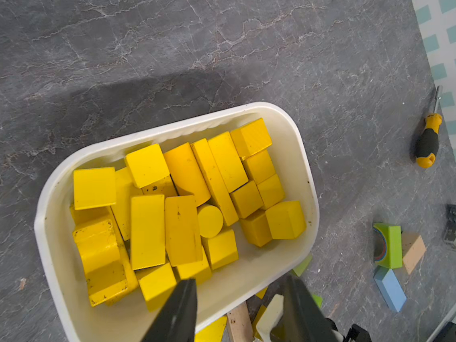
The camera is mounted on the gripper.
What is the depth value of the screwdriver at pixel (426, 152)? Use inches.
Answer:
19 in
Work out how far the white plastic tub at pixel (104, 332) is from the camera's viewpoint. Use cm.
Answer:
22 cm
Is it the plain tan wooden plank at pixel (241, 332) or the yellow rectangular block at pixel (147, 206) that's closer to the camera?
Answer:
the yellow rectangular block
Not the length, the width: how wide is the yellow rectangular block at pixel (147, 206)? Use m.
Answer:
0.03 m
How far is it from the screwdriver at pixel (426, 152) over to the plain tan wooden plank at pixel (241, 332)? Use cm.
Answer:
42 cm
